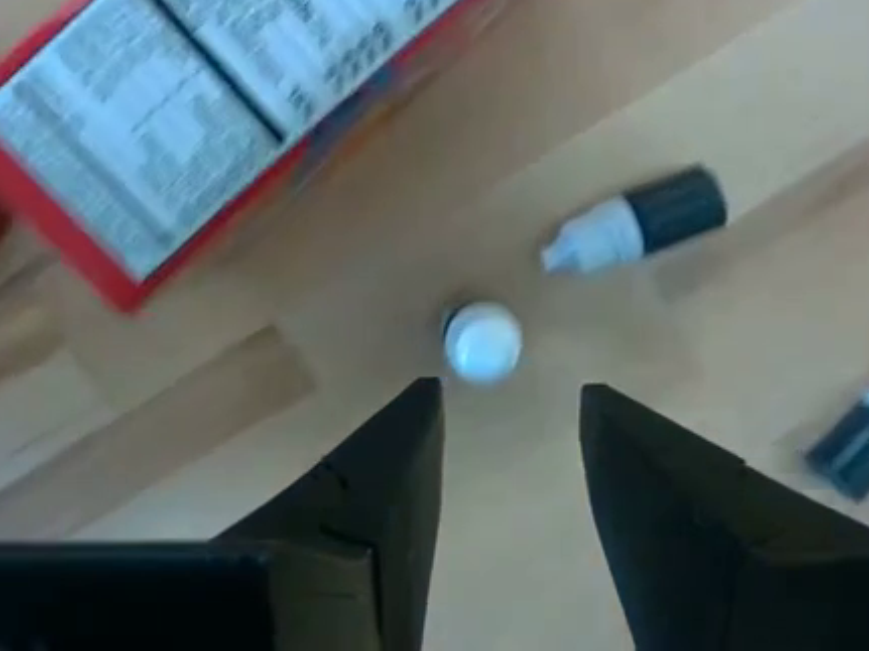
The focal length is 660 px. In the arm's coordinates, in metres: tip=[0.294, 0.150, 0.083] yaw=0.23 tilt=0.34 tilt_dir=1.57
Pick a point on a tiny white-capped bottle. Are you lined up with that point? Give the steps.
Tiny white-capped bottle: at (480, 341)
Where the gripper would land: (481, 372)
Error right in the picture ≈ 0.000 m
Error up in the picture ≈ 0.007 m
Picture right, in the arm's axes = (cos(yaw), sin(yaw)) = (cos(0.23), sin(0.23)) = (0.974, 0.228)
Picture up, in the arm's axes = (-sin(yaw), cos(yaw)) = (-0.228, 0.974)
Move = error right × picture right + error up × picture up = 0.000 × (0.974, 0.228) + 0.007 × (-0.228, 0.974) = (-0.002, 0.007) m
New position = tip + move = (0.294, 0.150) + (-0.002, 0.007) = (0.292, 0.157) m
Distance to move = √((-0.002)² + 0.007²) = 0.007 m
Lined up (within 0.02 m)? 0.007 < 0.02, so yes
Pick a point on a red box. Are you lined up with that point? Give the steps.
Red box: at (257, 65)
Where the gripper would land: (481, 372)
Error right in the picture ≈ -0.042 m
Error up in the picture ≈ 0.055 m
Picture right, in the arm's axes = (cos(yaw), sin(yaw)) = (cos(0.23), sin(0.23)) = (0.974, 0.228)
Picture up, in the arm's axes = (-sin(yaw), cos(yaw)) = (-0.228, 0.974)
Move = error right × picture right + error up × picture up = -0.042 × (0.974, 0.228) + 0.055 × (-0.228, 0.974) = (-0.053, 0.044) m
New position = tip + move = (0.294, 0.150) + (-0.053, 0.044) = (0.241, 0.194) m
Distance to move = √((-0.053)² + 0.044²) = 0.069 m
Lined up (within 0.02 m)? 0.069 ≥ 0.02, so no
